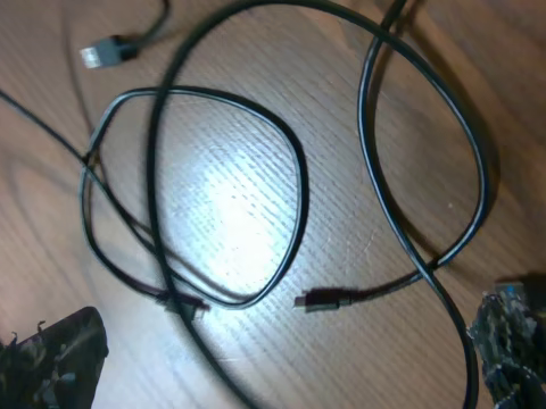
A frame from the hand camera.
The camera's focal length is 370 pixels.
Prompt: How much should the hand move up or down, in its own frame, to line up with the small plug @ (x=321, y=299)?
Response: down 6.6 cm

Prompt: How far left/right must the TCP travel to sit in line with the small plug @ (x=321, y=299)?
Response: right 2.4 cm

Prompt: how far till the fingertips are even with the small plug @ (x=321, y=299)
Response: 9.6 cm

